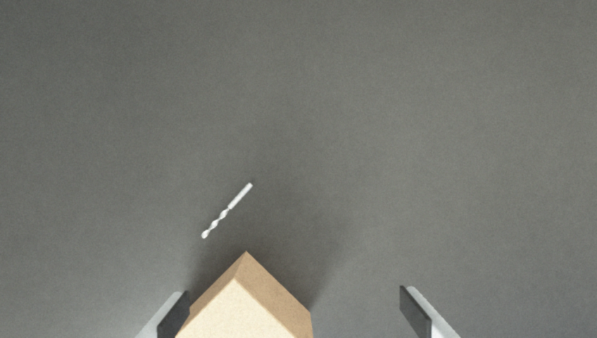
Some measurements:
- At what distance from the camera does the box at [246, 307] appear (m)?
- It's 0.184 m away.
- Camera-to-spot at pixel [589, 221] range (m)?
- Approximately 0.248 m.
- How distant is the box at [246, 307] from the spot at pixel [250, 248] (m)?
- About 0.059 m.
